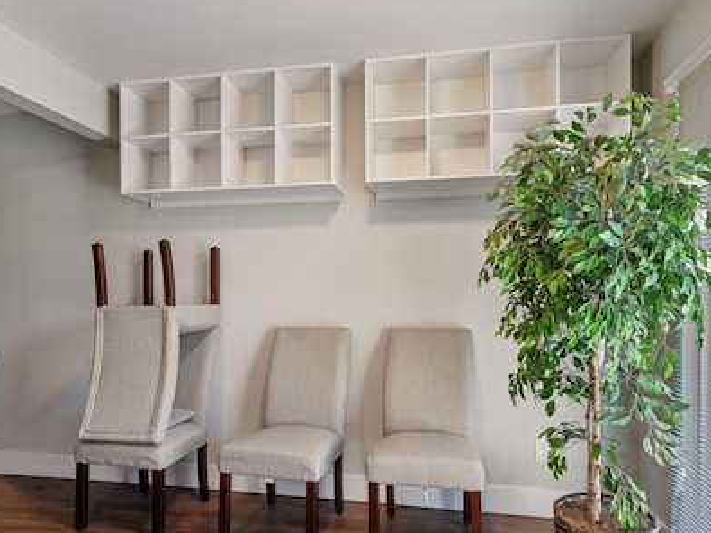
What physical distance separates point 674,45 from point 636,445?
6.05ft

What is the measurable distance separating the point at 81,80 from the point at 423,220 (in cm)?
199

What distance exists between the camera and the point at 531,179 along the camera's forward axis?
6.16 ft

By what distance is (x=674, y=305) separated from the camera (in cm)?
167

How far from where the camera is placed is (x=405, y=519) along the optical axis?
2.59 m

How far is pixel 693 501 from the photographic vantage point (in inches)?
77.1

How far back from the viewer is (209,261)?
3.00m

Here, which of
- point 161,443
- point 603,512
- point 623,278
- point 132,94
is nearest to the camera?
point 623,278

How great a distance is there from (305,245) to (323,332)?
51 centimetres

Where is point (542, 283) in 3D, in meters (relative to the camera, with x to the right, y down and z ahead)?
(0.64, 0.07, 1.81)

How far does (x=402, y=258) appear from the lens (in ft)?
9.39

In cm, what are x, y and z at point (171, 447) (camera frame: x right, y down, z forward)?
(-88, 87, 239)

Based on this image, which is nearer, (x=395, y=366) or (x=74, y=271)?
(x=395, y=366)

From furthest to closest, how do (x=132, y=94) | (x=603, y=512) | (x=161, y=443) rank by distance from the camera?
(x=132, y=94) → (x=161, y=443) → (x=603, y=512)

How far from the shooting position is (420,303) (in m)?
2.83

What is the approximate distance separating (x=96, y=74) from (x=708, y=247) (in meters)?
2.98

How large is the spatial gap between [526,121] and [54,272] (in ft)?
9.55

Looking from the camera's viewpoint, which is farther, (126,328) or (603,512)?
(126,328)

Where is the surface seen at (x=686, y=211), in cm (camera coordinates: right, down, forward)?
(100, -16, 164)

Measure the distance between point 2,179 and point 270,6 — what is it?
229cm

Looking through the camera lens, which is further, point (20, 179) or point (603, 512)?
point (20, 179)

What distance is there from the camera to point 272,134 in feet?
9.14

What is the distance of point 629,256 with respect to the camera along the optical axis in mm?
1676
